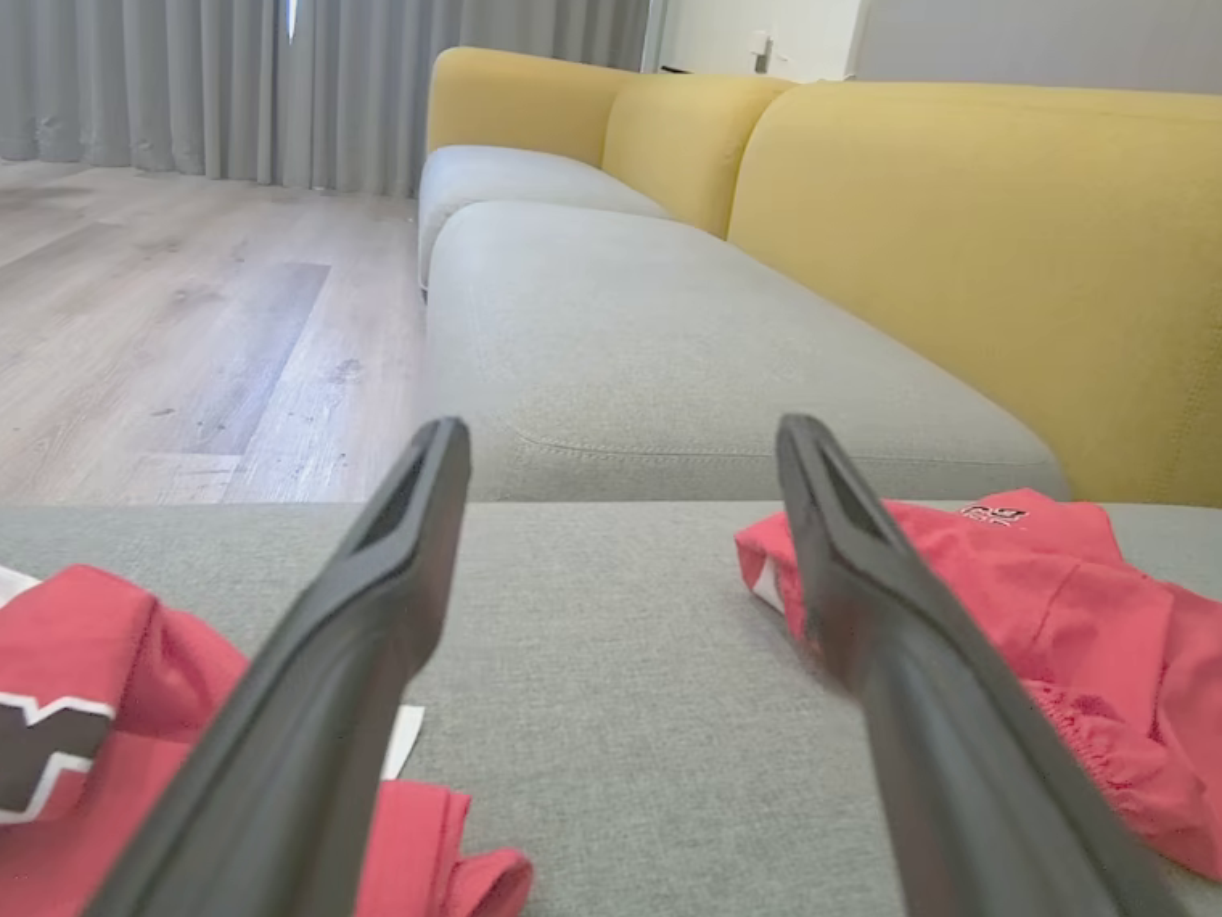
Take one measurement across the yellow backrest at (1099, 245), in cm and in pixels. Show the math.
Actual span ≈ 40.5 cm
Edges: (1067, 471), (1121, 92)
Span in the image = √((1121 - 1067)² + (471 - 92)²) = 383 px
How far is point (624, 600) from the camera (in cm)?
33.6
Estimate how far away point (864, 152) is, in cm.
119.3
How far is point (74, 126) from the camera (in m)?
3.069
